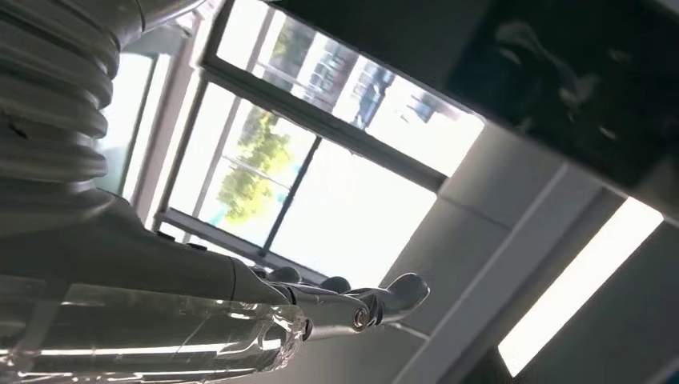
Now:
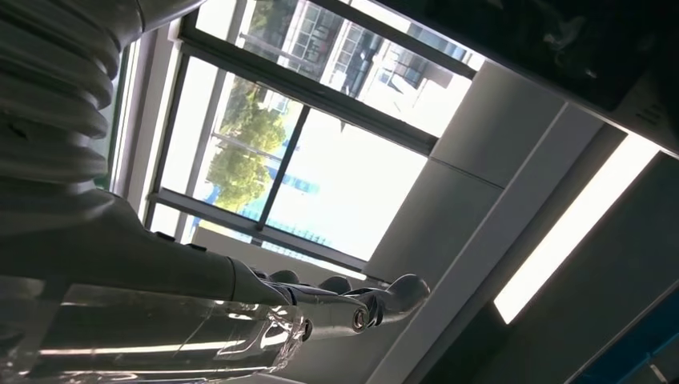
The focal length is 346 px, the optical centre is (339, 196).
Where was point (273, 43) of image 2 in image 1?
[289, 72]
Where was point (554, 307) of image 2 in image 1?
[561, 357]
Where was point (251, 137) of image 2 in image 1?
[261, 159]
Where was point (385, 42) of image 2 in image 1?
[398, 76]
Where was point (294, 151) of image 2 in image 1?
[304, 177]
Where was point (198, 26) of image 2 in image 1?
[219, 55]
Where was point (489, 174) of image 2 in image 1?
[498, 214]
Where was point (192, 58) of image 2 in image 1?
[211, 84]
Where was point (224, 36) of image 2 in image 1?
[244, 65]
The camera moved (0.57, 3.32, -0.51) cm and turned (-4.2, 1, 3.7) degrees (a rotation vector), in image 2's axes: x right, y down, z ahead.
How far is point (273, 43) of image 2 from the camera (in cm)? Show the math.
In image 1: (289, 72)
Lens distortion: small
Corrected for the turn = (289, 72) rotated by (4.2, -1, -3.7) degrees = (272, 46)
Disparity in y = 46 - 43 = 3 px, too small to triangulate
Depth ≈ 246.9 cm
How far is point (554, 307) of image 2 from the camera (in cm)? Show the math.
In image 1: (561, 357)
Lens distortion: small
Corrected for the turn = (561, 357) rotated by (4.2, -1, -3.7) degrees = (555, 312)
Disparity in y = 312 - 307 = 5 px, too small to triangulate
Depth ≈ 240.5 cm
